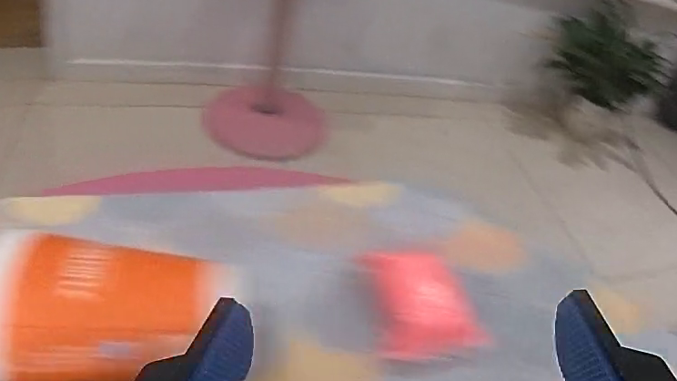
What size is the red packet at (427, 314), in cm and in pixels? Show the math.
Actual size ≈ 5.8 cm
Opposite edges: (412, 251), (437, 356)
Size in the image = sqrt((437 - 412)^2 + (356 - 251)^2) = 108 px
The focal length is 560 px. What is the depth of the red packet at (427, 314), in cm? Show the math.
Distance from the camera = focal length * actual size / size in the image = 560 * 5.8 / 108 = 30.1 cm
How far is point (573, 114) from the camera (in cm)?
203.8
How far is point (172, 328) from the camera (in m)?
0.203
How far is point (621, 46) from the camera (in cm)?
189.2
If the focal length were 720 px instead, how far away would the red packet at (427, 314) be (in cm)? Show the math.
Distance from the camera = focal length * actual size / size in the image = 720 * 5.8 / 108 = 38.7 cm
